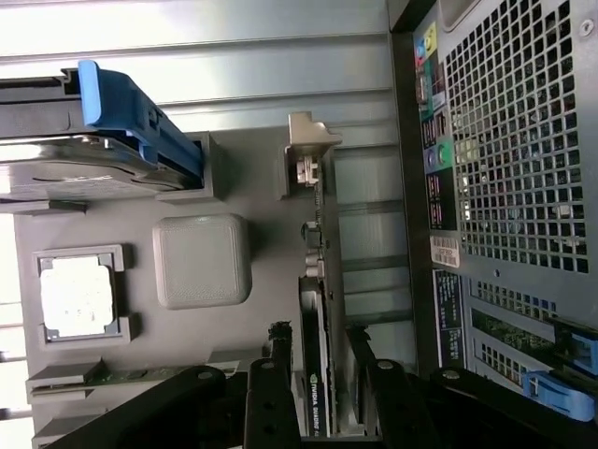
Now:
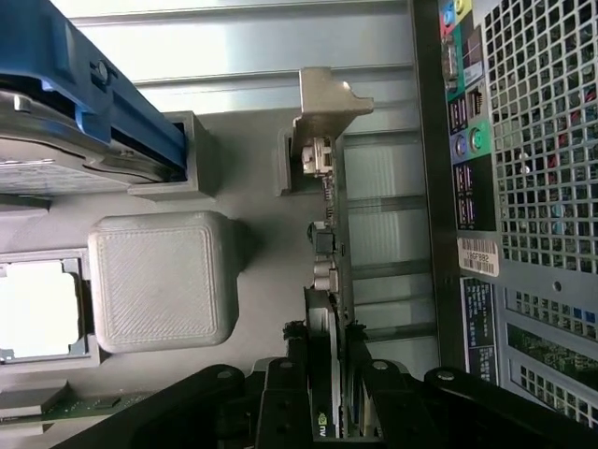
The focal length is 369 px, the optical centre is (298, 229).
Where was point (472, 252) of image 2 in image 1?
[440, 247]
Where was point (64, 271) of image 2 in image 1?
[99, 264]
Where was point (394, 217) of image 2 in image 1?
[378, 218]
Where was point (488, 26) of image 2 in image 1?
[448, 64]
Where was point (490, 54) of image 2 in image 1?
[450, 87]
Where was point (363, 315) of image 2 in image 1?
[352, 303]
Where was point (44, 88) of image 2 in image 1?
[127, 135]
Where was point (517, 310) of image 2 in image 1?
[479, 297]
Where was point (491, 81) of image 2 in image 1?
[452, 108]
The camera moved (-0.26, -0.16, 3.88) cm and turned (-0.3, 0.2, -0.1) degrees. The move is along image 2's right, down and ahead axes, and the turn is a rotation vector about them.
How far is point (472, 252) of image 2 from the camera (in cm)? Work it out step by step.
Same point in image 1: (440, 247)
Lens distortion: small
With the camera's turn undone = (440, 247) rotated by (0.3, -0.2, 0.1) degrees = (438, 245)
Parallax in x = 438 - 472 = -34 px
Pixels from centre = 438 - 298 = 140 px
Depth = (focal length * move right - pixels from centre * move ahead) / parallax = (369 * (-0.26) - 140 * 3.88) / (-34) = (-95.94 - 543.2) / (-34) = -639.14 / (-34) = 18.8 cm
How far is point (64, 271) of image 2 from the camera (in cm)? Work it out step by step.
Same point in image 1: (99, 264)
Lens distortion: small
With the camera's turn undone = (99, 264) rotated by (0.3, -0.2, 0.1) degrees = (97, 262)
Parallax in x = 97 - 64 = 33 px
Pixels from centre = 97 - 298 = -201 px
Depth = (focal length * move right - pixels from centre * move ahead) / parallax = (369 * (-0.26) - (-201) * 3.88) / 33 = (-95.94 - (-779.88)) / 33 = 683.94 / 33 = 20.7 cm
